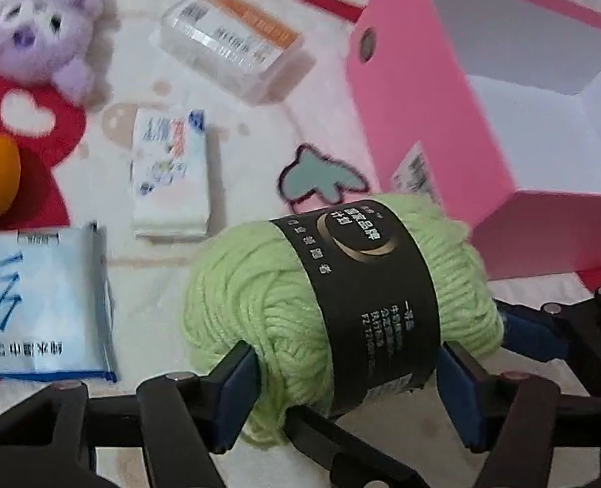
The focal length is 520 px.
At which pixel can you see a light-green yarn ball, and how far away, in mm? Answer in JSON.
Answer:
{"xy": [340, 303], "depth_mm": 148}

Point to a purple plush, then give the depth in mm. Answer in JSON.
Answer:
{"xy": [36, 25], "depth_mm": 269}

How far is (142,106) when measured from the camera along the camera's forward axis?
31.2cm

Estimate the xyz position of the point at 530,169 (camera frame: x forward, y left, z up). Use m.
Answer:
(0.401, -0.192, 0.063)

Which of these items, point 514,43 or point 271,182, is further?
point 514,43

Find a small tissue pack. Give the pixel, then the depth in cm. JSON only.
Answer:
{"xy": [170, 174], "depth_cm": 27.7}

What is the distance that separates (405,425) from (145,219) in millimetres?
175

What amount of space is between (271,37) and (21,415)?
1.005 feet

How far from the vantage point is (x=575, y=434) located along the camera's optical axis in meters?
0.085

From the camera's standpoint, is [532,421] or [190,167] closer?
[532,421]

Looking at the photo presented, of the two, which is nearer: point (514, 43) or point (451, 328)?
point (451, 328)

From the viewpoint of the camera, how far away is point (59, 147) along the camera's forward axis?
0.916 feet

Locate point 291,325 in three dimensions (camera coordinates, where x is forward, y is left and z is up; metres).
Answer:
(0.147, 0.003, -0.023)

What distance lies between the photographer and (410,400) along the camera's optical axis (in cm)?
27.0

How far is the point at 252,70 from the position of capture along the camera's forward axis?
0.318m

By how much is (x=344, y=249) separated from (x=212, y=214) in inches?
5.99

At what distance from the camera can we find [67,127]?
0.286 metres

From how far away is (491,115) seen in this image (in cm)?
41.8

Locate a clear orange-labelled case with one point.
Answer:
(235, 40)

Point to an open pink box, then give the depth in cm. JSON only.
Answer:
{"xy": [548, 137], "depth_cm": 43.2}

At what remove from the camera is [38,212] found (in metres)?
0.258

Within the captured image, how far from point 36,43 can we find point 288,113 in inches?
6.91
